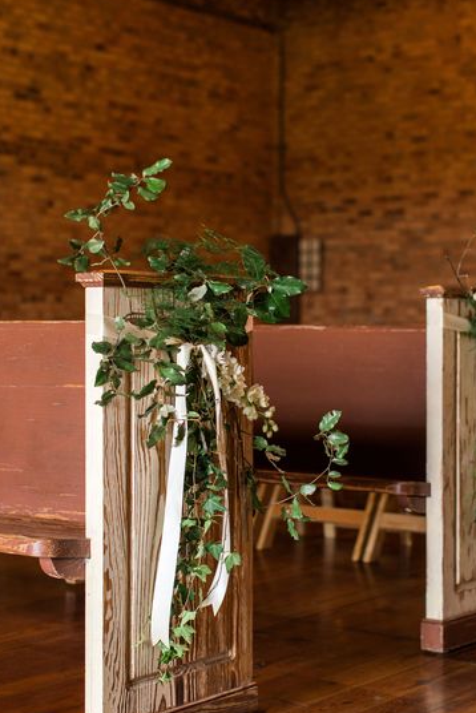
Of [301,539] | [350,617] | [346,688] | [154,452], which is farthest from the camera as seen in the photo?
[301,539]

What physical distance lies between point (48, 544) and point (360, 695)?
44.7 inches

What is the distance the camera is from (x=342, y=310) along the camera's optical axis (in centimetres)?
1133

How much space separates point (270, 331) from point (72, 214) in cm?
192

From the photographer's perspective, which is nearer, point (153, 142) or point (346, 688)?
point (346, 688)

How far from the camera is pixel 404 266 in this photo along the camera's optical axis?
1095 cm

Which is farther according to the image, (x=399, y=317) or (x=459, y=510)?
(x=399, y=317)

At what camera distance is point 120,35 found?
33.9 ft

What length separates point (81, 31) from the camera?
10.0m

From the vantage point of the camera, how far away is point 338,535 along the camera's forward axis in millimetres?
6197

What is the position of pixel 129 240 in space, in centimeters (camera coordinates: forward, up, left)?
(1045, 98, 91)

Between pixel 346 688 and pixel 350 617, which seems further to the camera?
pixel 350 617

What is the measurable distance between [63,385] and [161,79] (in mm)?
7848

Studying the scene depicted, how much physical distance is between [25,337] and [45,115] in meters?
6.83

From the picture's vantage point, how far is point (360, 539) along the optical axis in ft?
18.1

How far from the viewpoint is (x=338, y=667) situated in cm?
372

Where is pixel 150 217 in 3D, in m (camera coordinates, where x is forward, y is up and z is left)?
(10.63, 1.19, 0.75)

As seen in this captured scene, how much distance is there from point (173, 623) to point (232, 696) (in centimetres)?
33

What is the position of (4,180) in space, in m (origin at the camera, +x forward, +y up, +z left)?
(9.57, 1.36, 1.80)

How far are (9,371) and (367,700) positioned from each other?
1.30 meters

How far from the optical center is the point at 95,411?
280 cm

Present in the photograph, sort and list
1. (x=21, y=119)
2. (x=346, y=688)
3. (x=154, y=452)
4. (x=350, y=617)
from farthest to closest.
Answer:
(x=21, y=119) → (x=350, y=617) → (x=346, y=688) → (x=154, y=452)

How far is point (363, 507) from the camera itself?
6441mm
